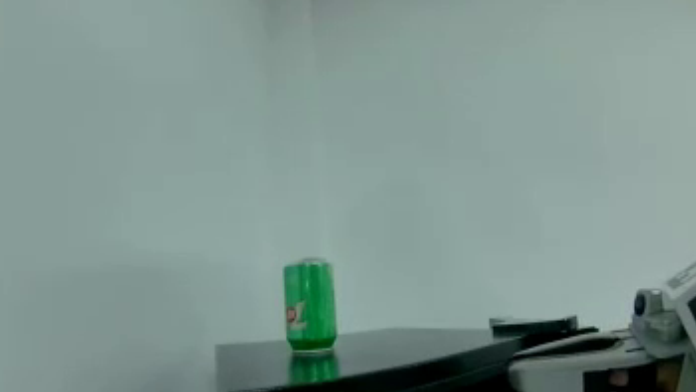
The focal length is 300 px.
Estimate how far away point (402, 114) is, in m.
0.841
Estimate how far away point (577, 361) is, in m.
0.152
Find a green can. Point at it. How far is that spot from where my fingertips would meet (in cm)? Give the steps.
Where the fingertips would meet: at (344, 378), depth ≈ 11.0 cm
Green can: at (309, 307), depth ≈ 34.8 cm
Ahead = object depth - fingertip depth = 34.8 - 11.0 = 23.8 cm
Right of the fingertips ≈ -2.6 cm
Down from the fingertips ≈ 2.6 cm
Total distance = √(ahead² + right² + down²) = √(23.8² + (-2.6)² + 2.6²) = 24.1 cm
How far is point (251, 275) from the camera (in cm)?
71.0
